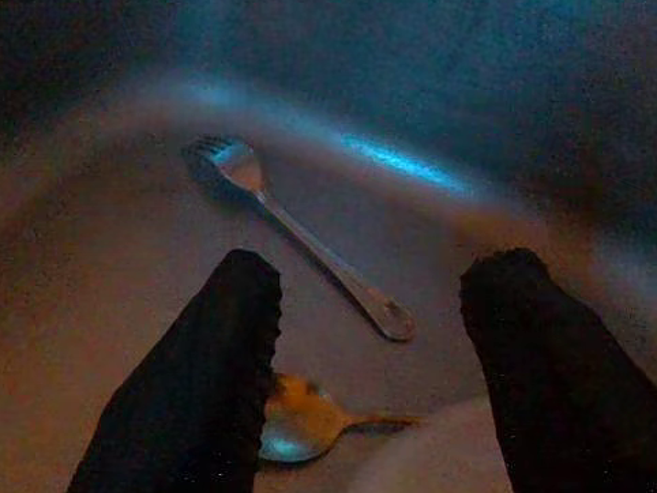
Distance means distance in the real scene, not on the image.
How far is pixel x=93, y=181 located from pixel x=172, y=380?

Close to 296 mm.

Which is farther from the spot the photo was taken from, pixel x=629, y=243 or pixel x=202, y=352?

That's pixel x=629, y=243.

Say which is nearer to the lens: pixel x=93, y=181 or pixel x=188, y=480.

That's pixel x=188, y=480.

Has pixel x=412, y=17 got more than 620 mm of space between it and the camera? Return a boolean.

false

